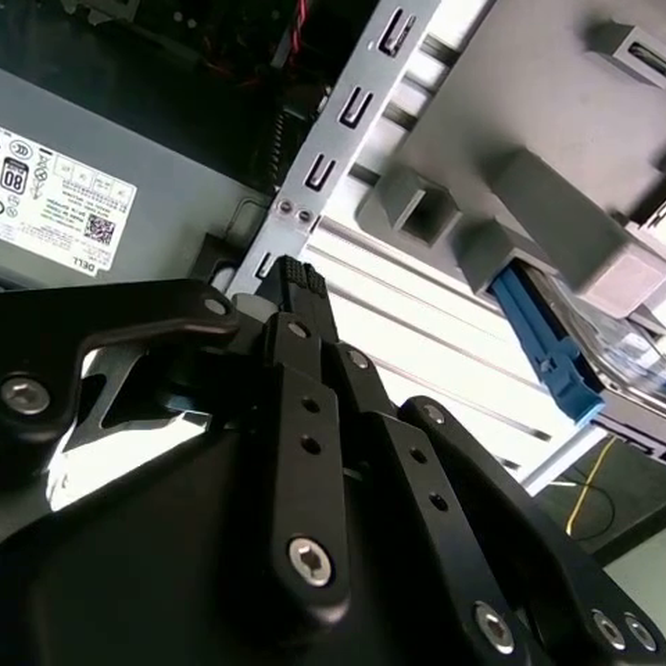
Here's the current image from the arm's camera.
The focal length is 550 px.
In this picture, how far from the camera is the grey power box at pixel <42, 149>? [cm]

I'd estimate 19.0 cm.

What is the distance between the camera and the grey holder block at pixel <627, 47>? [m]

Its depth is about 0.277 m.

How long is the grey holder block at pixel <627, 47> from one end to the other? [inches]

It's about 1.6 in long.

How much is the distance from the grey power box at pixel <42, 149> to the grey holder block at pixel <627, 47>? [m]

Somewhere around 0.289 m.

